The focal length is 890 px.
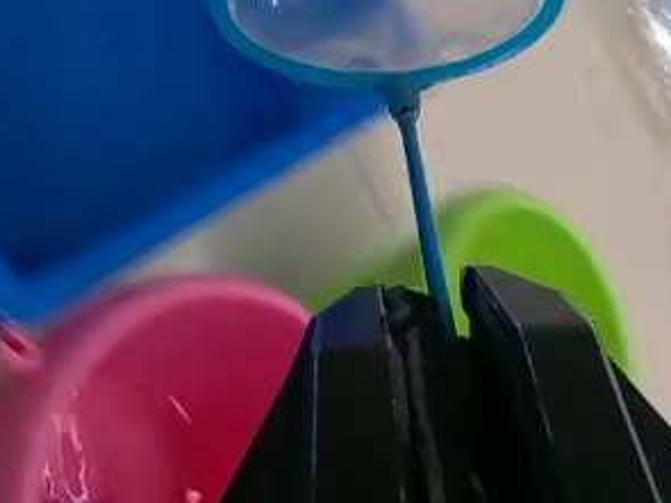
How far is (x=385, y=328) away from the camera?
0.079 m

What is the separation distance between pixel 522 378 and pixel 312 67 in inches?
4.89

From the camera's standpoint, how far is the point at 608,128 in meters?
0.602

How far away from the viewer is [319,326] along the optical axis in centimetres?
7.9

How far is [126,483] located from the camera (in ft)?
0.852

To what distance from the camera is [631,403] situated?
68 mm

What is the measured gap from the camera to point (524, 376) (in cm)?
6.9

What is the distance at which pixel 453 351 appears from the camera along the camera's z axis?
0.262 feet

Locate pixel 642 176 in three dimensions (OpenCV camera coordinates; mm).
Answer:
(216, -53, 616)

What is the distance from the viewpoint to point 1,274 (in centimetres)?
21.2

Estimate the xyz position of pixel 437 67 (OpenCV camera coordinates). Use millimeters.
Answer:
(21, -37, 178)

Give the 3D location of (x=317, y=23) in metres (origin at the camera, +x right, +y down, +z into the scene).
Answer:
(-0.004, -0.048, 0.189)

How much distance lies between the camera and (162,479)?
0.870 ft
